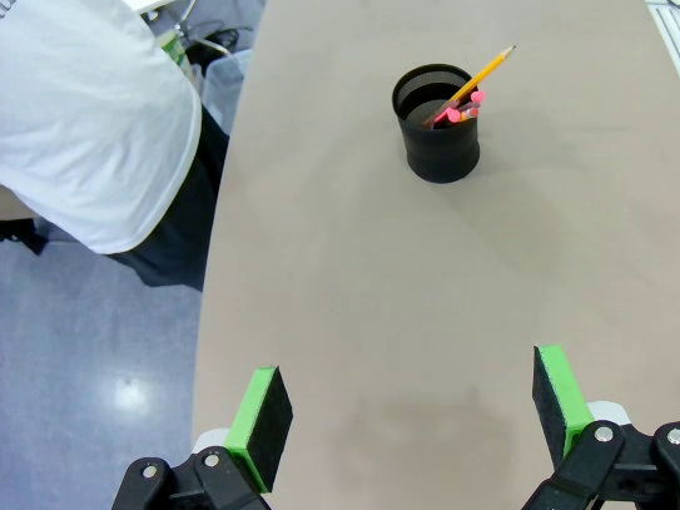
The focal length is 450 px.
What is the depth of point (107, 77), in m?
0.484
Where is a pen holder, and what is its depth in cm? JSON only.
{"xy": [441, 153], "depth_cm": 43.7}
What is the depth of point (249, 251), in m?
0.501
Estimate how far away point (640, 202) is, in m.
0.447
